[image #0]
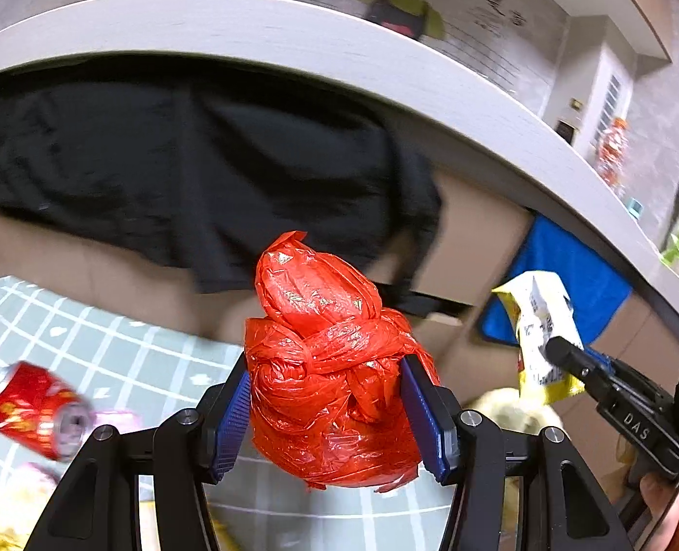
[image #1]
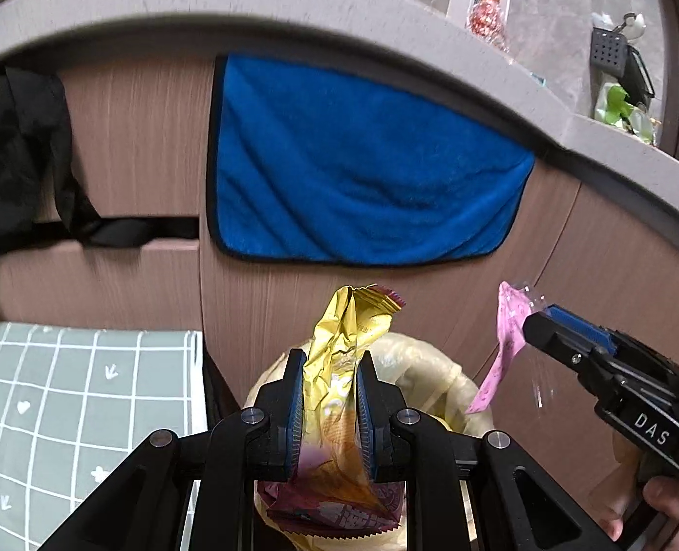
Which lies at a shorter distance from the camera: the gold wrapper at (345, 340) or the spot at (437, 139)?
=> For the gold wrapper at (345, 340) versus the spot at (437, 139), closer to the camera is the gold wrapper at (345, 340).
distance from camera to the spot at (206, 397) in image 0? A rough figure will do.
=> The depth of the spot at (206, 397) in image 0 is 8 cm.
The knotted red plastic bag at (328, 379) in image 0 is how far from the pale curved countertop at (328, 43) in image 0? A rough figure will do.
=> Between the pale curved countertop at (328, 43) in image 0 and the knotted red plastic bag at (328, 379) in image 0, the distance is 20 cm.
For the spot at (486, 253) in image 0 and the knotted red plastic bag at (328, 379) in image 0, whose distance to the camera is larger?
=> Of the spot at (486, 253) in image 0 and the knotted red plastic bag at (328, 379) in image 0, the more distant from the viewpoint is the spot at (486, 253) in image 0.
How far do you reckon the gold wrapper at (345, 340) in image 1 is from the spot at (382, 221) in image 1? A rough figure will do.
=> The gold wrapper at (345, 340) in image 1 and the spot at (382, 221) in image 1 sit about 18 cm from each other.
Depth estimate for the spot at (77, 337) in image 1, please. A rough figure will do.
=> The camera sees the spot at (77, 337) in image 1 at a depth of 21 cm.
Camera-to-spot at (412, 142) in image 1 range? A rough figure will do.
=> The depth of the spot at (412, 142) in image 1 is 24 cm.
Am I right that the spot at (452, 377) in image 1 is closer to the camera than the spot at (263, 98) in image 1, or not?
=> No.
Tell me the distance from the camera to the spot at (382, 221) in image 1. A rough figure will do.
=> The scene depth at the spot at (382, 221) in image 1 is 28 cm.
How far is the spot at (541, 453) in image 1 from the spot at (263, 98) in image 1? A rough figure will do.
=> The Euclidean distance from the spot at (541, 453) in image 1 to the spot at (263, 98) in image 1 measures 54 cm.
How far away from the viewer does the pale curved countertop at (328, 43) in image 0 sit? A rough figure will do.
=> The pale curved countertop at (328, 43) in image 0 is at a depth of 15 cm.
